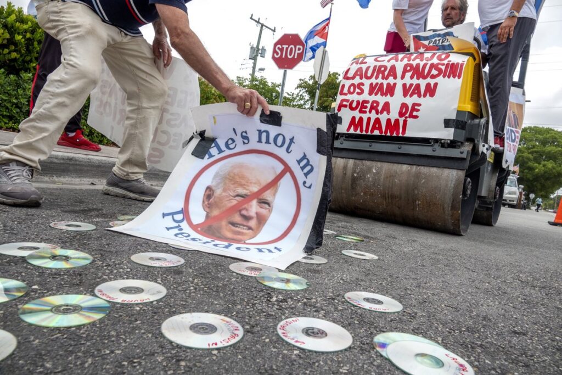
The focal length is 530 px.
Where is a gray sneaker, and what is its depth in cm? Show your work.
Location: (130, 188)
Opposite edges: (105, 184), (157, 194)
Size in the image = sqrt((157 - 105)**2 + (194 - 184)**2) = 53 px
Physical size ~ 17.3 cm
Depth = focal length * physical size / size in the image = 530 * 17.3 / 53 = 173.0 cm
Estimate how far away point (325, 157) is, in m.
1.263
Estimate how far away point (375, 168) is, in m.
1.922
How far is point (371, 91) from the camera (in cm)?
195.9
